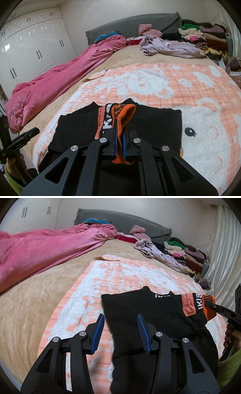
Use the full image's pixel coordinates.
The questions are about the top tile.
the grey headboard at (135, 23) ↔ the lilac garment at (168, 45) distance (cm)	121.3
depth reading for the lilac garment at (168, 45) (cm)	68.9
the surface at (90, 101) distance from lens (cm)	38.3
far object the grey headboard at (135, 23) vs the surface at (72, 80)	grey headboard at (135, 23)
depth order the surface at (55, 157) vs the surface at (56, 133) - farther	surface at (56, 133)
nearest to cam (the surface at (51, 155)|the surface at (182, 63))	surface at (51, 155)
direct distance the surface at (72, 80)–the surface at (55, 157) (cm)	59.0
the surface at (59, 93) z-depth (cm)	58.4
